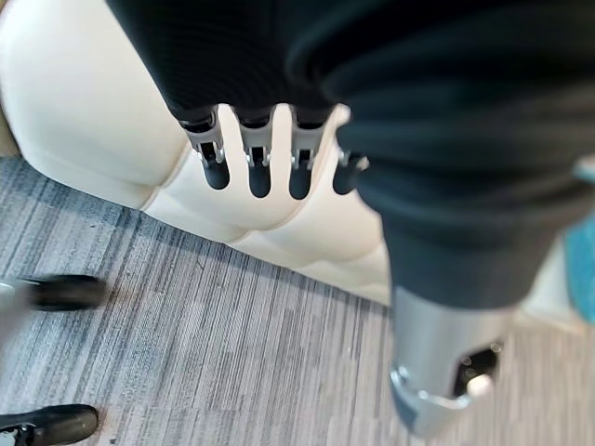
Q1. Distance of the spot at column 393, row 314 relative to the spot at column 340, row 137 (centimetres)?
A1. about 4.3 cm

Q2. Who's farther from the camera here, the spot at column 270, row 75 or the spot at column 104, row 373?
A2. the spot at column 104, row 373

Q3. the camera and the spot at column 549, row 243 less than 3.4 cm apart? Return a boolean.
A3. false

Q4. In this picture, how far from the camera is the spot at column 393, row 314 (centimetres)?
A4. about 6.7 cm

